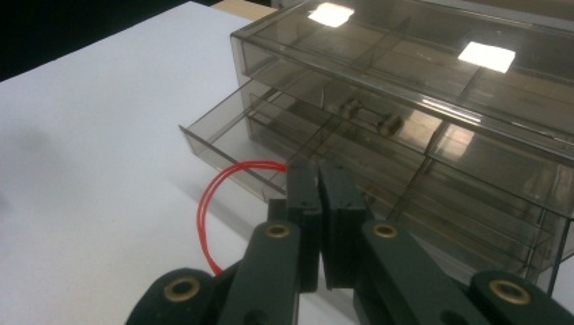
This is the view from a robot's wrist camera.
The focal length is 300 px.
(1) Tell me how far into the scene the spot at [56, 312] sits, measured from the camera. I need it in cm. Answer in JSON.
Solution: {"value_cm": 19.3}
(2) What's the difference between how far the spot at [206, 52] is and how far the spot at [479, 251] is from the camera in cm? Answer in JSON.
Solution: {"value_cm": 21.1}
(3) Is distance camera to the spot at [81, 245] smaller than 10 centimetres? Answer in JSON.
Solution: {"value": false}
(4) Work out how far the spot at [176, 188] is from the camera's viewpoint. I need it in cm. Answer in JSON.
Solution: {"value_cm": 25.5}
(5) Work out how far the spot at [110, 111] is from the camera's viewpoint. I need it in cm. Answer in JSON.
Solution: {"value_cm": 33.2}
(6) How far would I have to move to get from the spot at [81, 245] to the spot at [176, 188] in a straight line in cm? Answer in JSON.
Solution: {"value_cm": 8.0}
